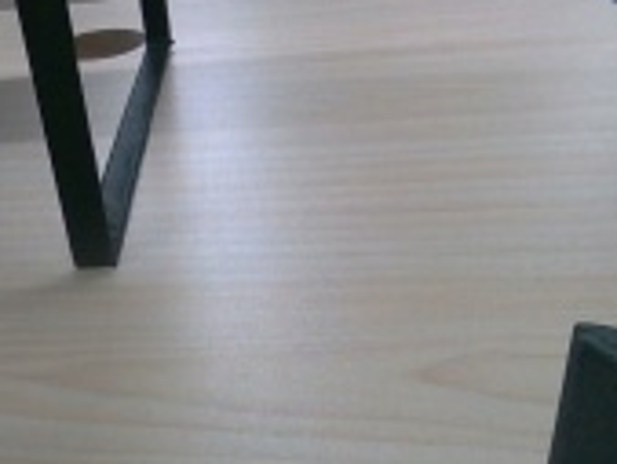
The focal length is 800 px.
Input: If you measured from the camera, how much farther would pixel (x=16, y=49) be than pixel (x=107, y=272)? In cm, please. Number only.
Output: 15.3
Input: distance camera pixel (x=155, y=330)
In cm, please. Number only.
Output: 17.9
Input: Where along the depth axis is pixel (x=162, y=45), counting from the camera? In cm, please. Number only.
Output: 34.2
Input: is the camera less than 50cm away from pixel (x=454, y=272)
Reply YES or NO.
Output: YES
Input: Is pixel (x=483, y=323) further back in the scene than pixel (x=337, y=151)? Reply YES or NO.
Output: NO
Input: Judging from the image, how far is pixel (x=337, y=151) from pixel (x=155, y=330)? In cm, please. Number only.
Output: 10.2
